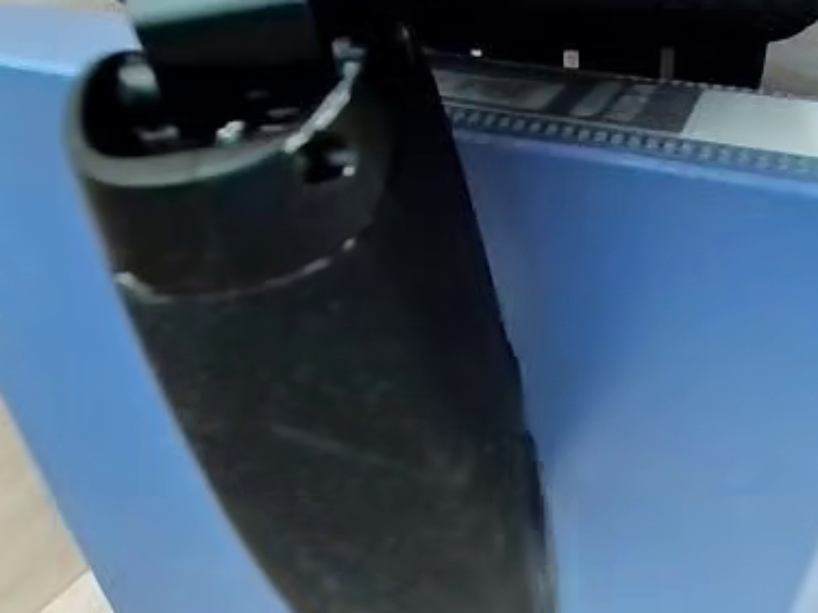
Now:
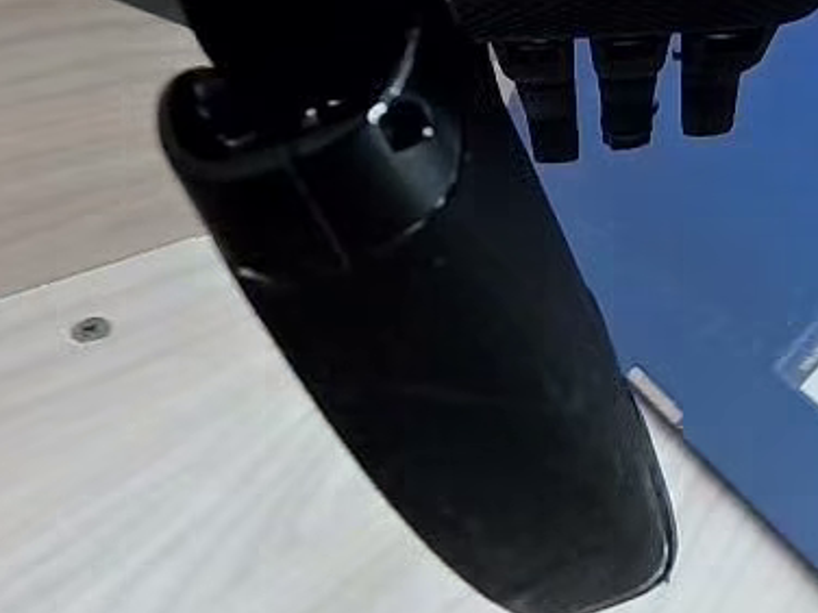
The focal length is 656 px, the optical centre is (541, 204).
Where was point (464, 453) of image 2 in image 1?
on the gripper
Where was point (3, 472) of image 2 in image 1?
out of view
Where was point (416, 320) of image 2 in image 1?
on the gripper
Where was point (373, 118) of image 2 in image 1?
moved
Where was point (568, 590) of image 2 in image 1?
on the gripper
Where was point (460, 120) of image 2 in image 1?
on the gripper
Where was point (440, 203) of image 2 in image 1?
on the gripper
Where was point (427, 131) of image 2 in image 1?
on the gripper
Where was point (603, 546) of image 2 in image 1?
on the gripper
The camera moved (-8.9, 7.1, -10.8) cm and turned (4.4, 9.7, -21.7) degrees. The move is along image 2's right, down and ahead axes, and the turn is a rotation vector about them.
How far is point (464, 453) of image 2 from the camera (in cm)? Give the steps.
Match in image 1: it moves with the camera, so can't triangulate
Depth ≈ 7.1 cm
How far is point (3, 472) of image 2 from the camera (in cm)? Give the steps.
Match in image 1: out of view, so can't triangulate
Depth ≈ 22.7 cm
